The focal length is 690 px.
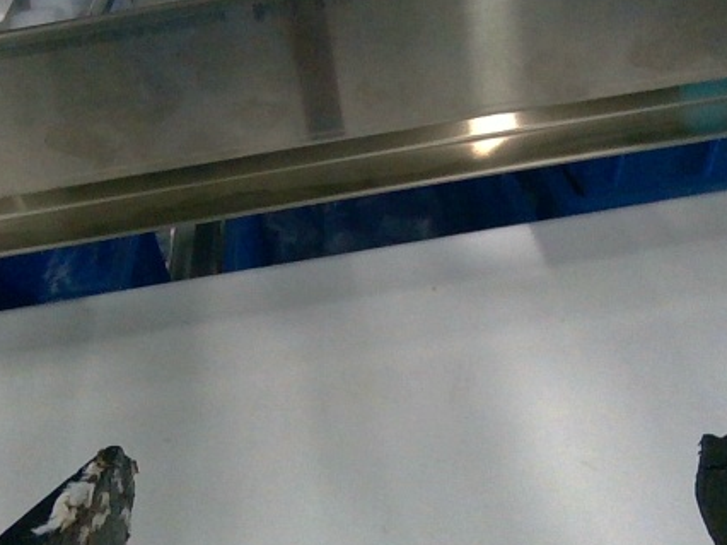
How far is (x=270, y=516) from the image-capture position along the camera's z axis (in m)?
0.305

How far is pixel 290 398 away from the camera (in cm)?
34.4

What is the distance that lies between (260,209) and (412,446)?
13.1cm

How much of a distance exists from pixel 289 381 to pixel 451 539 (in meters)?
0.112

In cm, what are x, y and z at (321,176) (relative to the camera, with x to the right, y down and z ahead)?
(-1.9, -4.2, 30.9)

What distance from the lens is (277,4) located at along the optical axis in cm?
25.3

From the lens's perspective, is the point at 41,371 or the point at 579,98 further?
the point at 41,371

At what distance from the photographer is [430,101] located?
29.1 cm

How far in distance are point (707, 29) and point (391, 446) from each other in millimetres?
224

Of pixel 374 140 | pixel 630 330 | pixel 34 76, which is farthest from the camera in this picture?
pixel 630 330

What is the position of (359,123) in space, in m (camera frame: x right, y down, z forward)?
(-0.002, -0.062, 0.293)

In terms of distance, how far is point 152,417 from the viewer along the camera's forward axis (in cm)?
34.4

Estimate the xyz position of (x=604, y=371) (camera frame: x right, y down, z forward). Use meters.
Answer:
(0.119, 0.049, 0.339)

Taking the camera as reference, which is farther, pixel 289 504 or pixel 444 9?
pixel 289 504

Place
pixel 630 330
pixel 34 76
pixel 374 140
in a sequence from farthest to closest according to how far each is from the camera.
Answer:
pixel 630 330 > pixel 374 140 > pixel 34 76

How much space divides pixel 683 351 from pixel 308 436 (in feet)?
0.628

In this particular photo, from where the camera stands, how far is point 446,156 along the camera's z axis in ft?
1.031

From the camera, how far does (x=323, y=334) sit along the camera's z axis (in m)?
0.367

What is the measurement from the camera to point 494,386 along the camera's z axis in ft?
1.112

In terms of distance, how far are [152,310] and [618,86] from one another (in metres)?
0.264

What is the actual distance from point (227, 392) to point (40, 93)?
0.537ft

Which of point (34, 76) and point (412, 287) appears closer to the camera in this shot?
point (34, 76)

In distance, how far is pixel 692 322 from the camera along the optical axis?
35.4 cm
